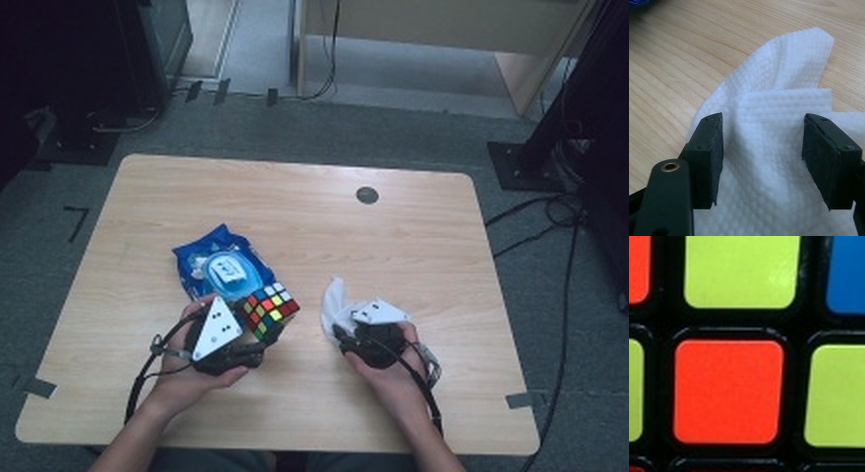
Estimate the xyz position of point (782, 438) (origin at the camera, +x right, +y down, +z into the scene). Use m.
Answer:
(0.005, 0.013, 0.076)

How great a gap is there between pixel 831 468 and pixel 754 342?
0.079ft

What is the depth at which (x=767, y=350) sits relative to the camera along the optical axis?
2.87 inches

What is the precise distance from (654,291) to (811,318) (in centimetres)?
2.4

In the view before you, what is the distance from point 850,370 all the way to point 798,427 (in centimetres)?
1.2

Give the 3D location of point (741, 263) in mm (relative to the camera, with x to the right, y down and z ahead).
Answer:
(-1, -13, 70)

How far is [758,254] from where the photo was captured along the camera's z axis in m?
0.070

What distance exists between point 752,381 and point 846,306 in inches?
0.68

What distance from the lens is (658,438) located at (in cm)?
7.4

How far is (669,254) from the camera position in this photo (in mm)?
68

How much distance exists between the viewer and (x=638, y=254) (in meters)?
0.067

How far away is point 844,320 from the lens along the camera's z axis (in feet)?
0.242

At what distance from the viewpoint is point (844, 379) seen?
75 mm

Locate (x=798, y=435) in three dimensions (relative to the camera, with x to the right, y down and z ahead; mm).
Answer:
(8, 13, 77)

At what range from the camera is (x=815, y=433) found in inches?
3.02

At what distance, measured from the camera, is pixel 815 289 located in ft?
0.237
